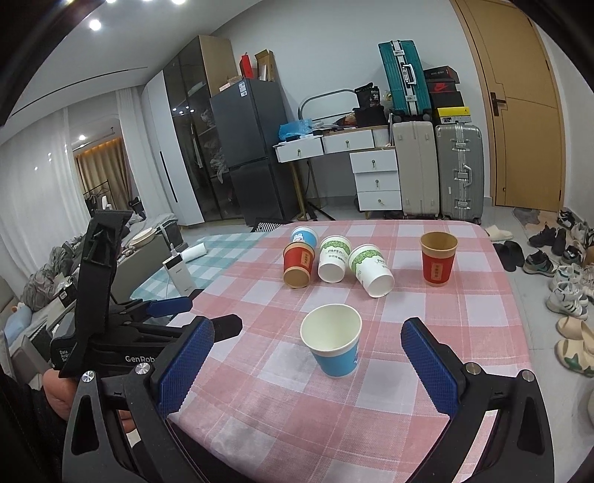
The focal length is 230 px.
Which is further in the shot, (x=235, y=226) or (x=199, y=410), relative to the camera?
(x=235, y=226)

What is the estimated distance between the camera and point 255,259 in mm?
647

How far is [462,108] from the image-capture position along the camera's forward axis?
109.4cm

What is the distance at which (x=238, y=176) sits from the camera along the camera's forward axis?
206.5 cm

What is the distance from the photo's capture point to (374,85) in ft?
4.958

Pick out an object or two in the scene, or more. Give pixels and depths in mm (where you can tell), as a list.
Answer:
- blue cup (334,344)
- red cup (438,258): 341 mm

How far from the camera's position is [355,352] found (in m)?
0.251

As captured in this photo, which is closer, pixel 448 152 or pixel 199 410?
pixel 199 410

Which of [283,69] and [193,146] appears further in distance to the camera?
[193,146]

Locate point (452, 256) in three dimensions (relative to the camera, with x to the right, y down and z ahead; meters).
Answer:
(0.253, 0.000, 0.338)

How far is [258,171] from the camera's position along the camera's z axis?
1.950 m

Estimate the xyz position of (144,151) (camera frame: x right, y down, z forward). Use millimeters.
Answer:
(-2286, -1488, 2338)

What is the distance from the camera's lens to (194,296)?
67.9cm

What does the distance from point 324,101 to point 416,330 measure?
2.243 meters

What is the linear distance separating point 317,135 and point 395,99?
2.225 ft

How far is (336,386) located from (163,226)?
1670mm

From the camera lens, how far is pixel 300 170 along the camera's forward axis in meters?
2.249

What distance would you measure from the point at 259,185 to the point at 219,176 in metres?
0.635
